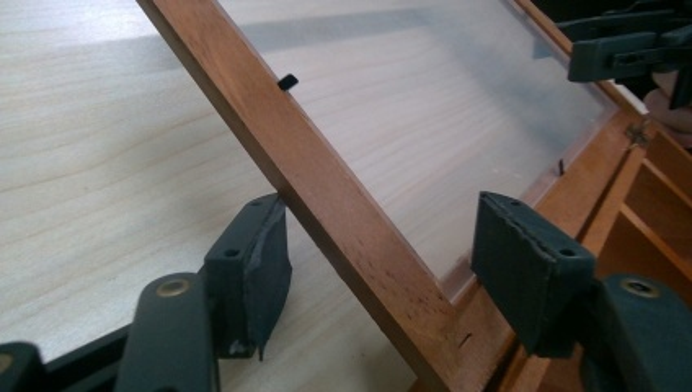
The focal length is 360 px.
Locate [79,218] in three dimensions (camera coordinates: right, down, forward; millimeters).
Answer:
(-86, 7, 114)

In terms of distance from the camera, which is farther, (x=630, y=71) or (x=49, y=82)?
(x=630, y=71)

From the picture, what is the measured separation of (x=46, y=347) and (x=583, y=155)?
0.227 metres

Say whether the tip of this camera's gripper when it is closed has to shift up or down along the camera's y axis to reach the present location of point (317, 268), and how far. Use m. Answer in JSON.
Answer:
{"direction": "down", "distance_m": 0.021}

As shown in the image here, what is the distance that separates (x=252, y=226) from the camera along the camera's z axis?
0.078 meters

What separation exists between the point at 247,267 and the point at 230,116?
44 millimetres

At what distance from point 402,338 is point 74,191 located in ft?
0.377

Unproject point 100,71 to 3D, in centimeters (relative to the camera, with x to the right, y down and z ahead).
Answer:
(-10.2, -5.2, 14.6)

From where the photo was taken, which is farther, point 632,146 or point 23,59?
point 632,146

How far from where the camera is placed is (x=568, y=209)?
0.459ft

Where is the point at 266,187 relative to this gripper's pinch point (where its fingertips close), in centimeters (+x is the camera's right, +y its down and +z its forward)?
(-4.3, -1.1, 3.5)

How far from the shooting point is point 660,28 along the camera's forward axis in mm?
241

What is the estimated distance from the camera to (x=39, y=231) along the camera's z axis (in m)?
0.108

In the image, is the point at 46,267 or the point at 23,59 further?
the point at 23,59

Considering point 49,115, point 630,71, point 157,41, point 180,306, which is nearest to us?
point 180,306

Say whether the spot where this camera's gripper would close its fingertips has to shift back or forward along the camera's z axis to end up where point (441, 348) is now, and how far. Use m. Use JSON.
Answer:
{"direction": "back", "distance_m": 0.033}

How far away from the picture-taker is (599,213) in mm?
139

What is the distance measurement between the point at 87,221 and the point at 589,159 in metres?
0.220

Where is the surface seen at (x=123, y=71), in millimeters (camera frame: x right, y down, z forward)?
(-95, -54, 150)

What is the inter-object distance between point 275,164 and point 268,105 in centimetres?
1.9

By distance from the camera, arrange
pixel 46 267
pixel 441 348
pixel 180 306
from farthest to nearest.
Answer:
pixel 46 267 → pixel 441 348 → pixel 180 306

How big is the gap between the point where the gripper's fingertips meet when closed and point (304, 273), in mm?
40

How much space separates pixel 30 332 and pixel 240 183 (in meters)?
0.078

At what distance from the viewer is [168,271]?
0.381 feet

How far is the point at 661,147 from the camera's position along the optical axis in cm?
22.8

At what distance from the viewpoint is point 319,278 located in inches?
5.38

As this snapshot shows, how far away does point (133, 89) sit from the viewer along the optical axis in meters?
0.148
